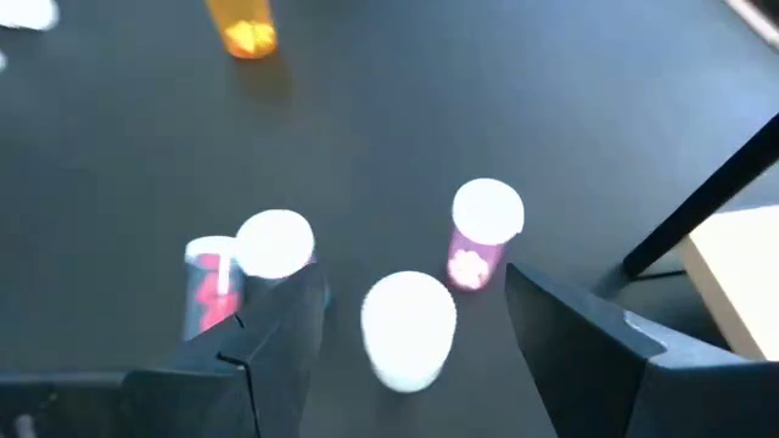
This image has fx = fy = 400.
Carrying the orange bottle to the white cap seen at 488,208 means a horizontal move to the right in the frame.
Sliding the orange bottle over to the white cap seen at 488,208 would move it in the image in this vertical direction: down.
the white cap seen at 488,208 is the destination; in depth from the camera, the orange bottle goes closer
